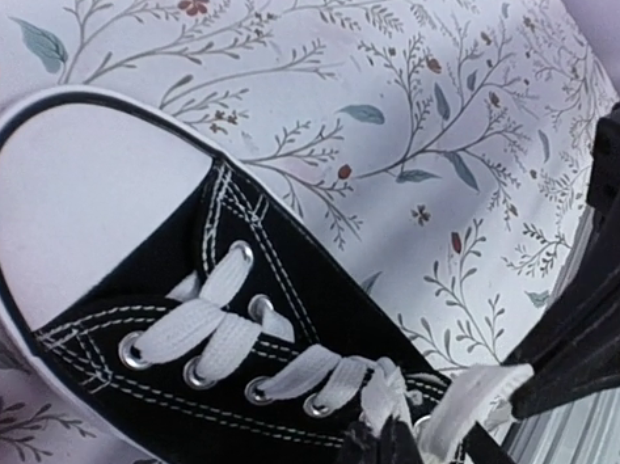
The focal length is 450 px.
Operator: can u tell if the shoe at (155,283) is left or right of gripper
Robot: left
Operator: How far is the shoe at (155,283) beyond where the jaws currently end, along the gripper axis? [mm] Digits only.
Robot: 20
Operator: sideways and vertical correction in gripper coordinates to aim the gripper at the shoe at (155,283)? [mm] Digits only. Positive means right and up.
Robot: [-55, 29]
